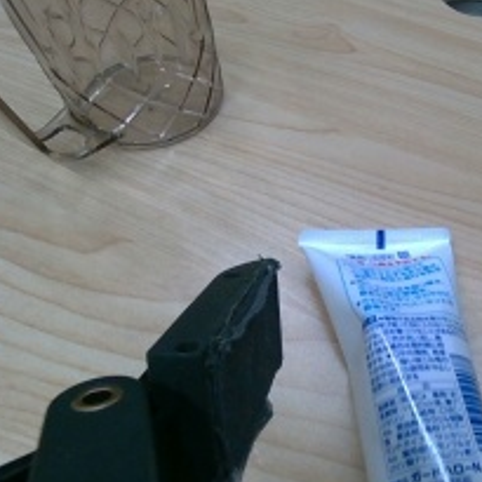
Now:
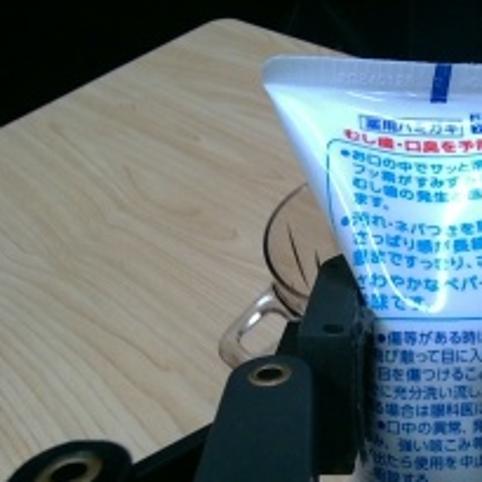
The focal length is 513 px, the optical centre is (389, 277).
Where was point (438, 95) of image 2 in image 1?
moved
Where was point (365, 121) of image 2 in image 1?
moved
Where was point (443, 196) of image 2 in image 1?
moved
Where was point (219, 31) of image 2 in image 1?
out of view
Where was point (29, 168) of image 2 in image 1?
out of view
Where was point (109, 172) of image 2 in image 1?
out of view
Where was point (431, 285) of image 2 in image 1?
moved
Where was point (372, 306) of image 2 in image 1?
moved
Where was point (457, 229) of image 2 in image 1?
moved
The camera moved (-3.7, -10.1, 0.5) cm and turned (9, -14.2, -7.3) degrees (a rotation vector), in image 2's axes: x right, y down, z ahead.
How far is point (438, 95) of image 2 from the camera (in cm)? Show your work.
In image 1: it moved, so can't triangulate
Estimated depth ≈ 8.5 cm
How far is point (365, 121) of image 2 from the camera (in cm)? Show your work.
In image 1: it moved, so can't triangulate
Estimated depth ≈ 8.4 cm
